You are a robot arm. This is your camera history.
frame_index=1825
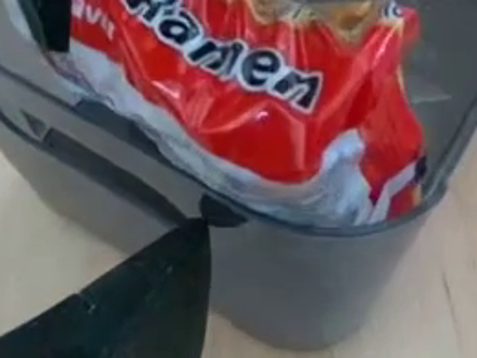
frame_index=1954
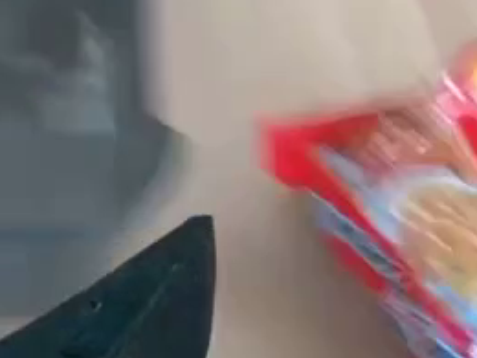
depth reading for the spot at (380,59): 27.1 centimeters
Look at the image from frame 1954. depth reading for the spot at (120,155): 21.5 centimeters
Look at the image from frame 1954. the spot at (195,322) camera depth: 9.7 centimeters
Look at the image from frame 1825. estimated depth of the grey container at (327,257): 9.9 centimeters
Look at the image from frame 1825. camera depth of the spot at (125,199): 13.7 centimeters
